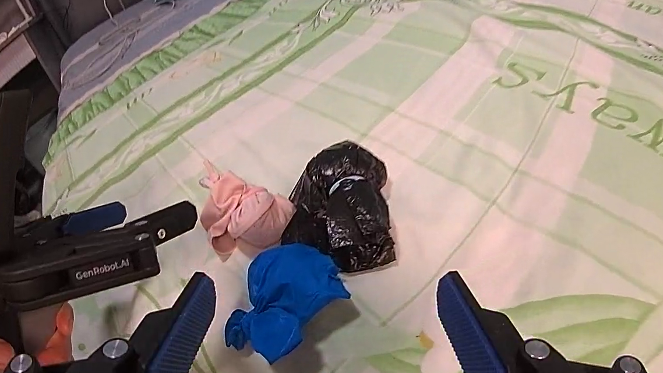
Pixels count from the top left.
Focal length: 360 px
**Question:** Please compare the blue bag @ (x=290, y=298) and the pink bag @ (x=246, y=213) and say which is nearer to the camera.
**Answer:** The blue bag is closest.

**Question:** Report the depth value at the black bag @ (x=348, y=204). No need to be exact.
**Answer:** 251 millimetres, roughly.

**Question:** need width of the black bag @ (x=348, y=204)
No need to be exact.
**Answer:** Something like 68 millimetres.

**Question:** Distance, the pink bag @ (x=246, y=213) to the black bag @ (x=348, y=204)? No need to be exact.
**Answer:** The distance is about 76 millimetres.

